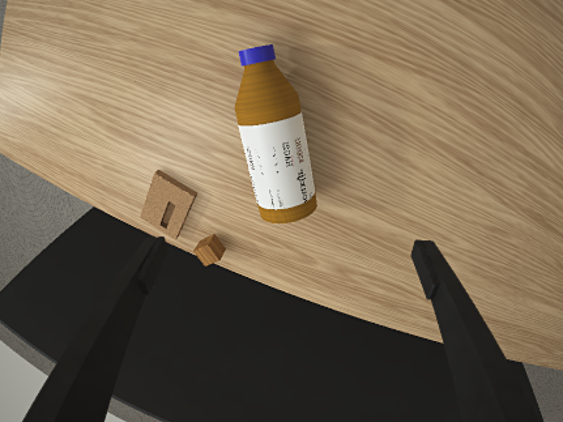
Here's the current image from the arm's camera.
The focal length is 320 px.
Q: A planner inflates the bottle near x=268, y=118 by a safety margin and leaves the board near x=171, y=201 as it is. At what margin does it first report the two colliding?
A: 8.1 cm
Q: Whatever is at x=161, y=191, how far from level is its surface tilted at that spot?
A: 0 deg
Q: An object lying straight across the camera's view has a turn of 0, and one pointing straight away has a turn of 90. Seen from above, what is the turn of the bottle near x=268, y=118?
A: 79 deg
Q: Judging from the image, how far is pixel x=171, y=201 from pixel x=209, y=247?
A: 6.9 cm
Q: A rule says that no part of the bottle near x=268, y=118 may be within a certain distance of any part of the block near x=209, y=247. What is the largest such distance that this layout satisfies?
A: 8.4 cm
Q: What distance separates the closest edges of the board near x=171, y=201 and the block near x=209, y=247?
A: 2.7 cm
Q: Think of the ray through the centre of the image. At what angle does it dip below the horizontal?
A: 60 deg
